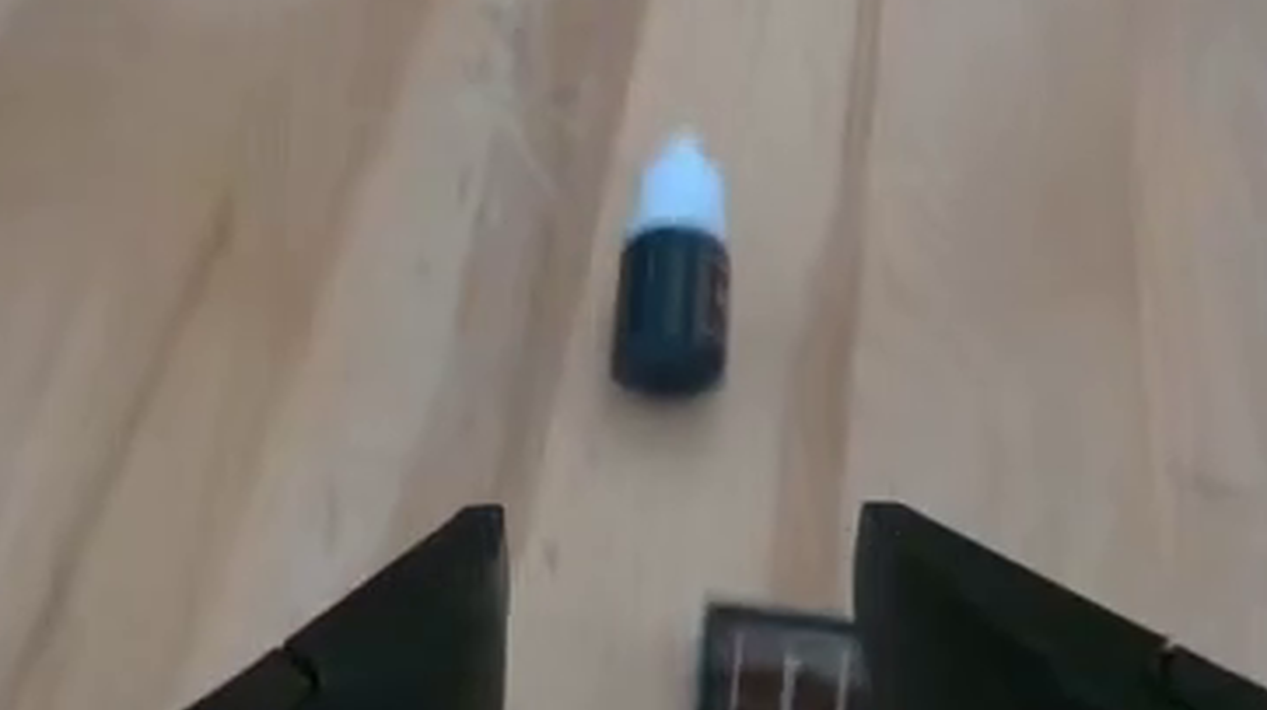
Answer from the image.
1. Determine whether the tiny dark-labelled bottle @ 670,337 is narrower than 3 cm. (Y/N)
Y.
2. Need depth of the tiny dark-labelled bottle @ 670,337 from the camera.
0.179 m.
